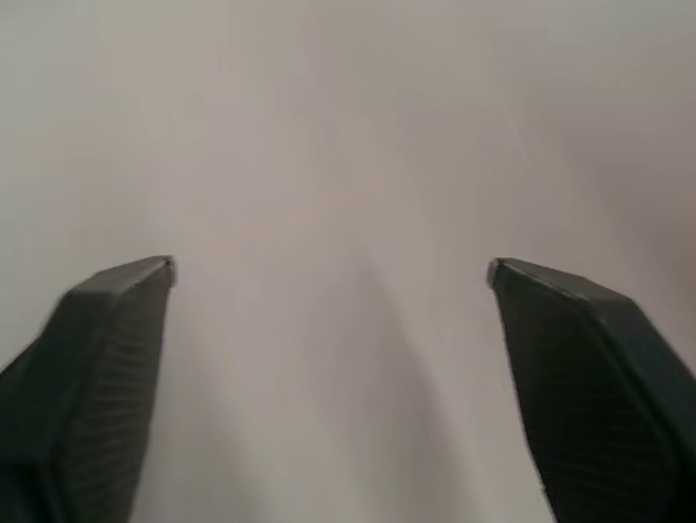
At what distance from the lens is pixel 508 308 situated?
9.6 cm

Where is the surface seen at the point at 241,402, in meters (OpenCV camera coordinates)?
(-0.023, 0.030, 0.127)

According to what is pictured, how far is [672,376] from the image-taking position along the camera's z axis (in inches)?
2.53

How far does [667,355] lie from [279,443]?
8.0cm

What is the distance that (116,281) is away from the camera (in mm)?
79

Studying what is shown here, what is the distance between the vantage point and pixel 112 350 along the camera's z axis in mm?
65

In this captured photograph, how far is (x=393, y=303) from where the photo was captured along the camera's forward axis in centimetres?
13.6

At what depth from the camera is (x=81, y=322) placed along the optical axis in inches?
2.56

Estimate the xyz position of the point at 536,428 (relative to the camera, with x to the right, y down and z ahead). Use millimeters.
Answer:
(26, 23, 85)

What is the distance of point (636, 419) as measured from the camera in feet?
0.206

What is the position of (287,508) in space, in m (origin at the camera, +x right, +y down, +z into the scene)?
(-0.012, 0.049, 0.119)

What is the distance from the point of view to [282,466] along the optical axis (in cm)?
12.2

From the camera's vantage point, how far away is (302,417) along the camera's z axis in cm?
12.6
